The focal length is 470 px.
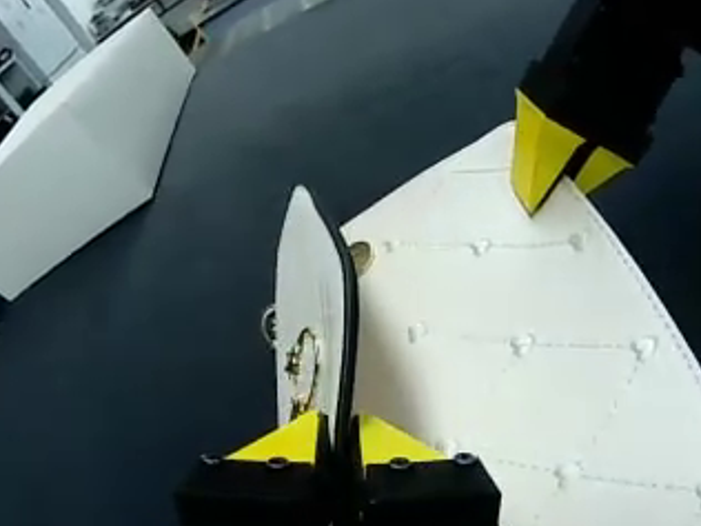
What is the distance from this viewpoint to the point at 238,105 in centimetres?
53.6

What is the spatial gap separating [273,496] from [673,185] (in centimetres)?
24.5

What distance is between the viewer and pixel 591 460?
0.346 ft

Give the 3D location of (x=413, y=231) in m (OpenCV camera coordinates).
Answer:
(0.027, -0.013, 0.201)

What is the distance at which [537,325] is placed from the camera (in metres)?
0.140

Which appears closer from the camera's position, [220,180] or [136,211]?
[220,180]

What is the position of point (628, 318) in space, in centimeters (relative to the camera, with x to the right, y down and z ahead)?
(8.3, 1.7, 12.2)

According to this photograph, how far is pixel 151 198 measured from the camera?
0.488m

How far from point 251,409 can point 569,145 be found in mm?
206

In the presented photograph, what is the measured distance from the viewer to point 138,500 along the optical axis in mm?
240

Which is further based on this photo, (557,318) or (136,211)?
(136,211)

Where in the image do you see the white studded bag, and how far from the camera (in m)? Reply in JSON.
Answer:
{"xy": [560, 411], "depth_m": 0.119}

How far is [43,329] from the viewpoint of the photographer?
436mm

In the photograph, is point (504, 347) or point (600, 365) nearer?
point (600, 365)

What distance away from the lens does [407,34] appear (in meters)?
0.455

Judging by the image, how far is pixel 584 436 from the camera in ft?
0.363

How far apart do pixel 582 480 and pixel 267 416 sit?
0.176m

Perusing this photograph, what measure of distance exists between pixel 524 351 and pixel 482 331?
1.8cm
